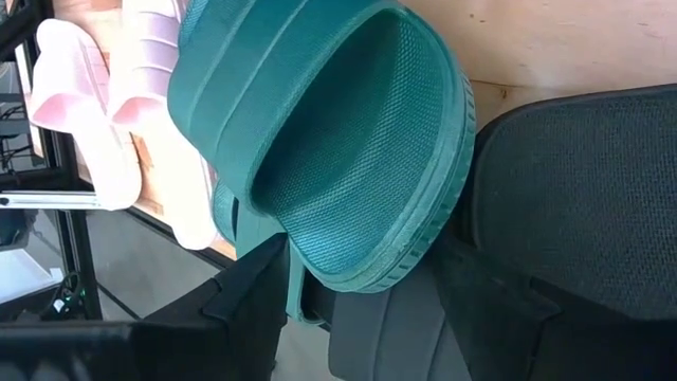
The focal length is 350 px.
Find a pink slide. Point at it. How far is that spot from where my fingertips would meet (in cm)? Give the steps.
Where the fingertips would meet: pixel (370, 246), depth ≈ 10.9 cm
Pink slide: pixel (69, 100), depth ≈ 38.6 cm
Forward = object depth - fingertip depth = 38.6 - 10.9 = 27.7 cm
Right of the fingertips ≈ -31.4 cm
Down from the fingertips ≈ -11.8 cm
Total distance = √(forward² + right² + down²) = √(27.7² + (-31.4)² + (-11.8)²) = 43.5 cm
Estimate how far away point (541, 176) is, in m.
0.106
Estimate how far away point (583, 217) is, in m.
0.102
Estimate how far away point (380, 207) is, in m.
0.105
